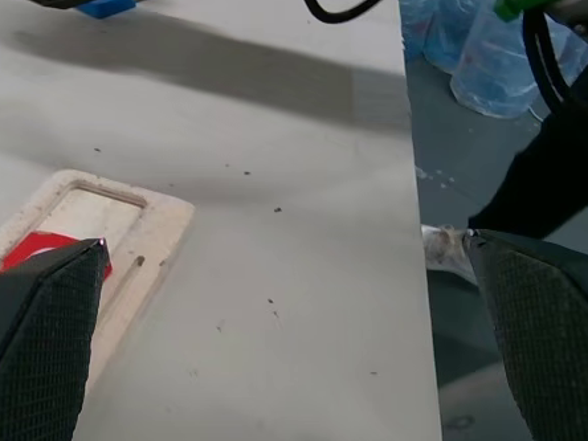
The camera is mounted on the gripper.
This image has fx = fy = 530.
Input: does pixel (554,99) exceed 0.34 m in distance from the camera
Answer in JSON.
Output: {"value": false}
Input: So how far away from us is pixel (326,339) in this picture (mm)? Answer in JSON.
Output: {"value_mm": 170}
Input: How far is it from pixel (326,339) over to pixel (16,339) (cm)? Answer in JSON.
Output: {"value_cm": 11.9}
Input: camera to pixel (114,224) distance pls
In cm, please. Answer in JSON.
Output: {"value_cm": 19.0}
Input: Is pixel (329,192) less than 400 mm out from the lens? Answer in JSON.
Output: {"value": true}
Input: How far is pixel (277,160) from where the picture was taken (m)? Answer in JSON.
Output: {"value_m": 0.234}
